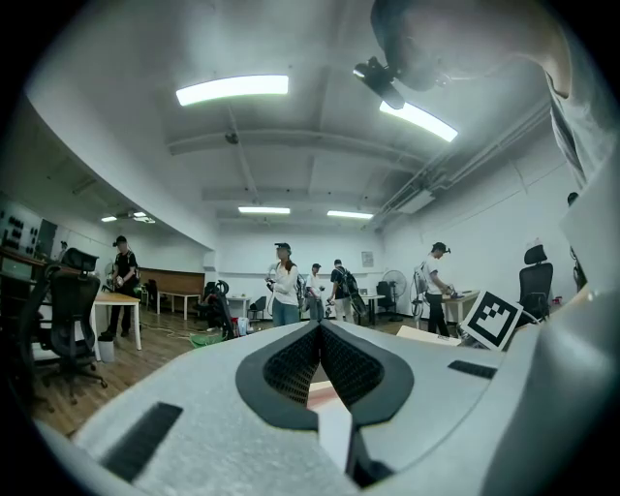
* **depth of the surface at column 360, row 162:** 270.7cm
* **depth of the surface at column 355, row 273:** 472.9cm
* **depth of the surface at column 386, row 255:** 494.2cm
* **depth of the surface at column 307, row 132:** 197.4cm
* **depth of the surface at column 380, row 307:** 433.7cm
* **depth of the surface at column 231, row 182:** 310.0cm
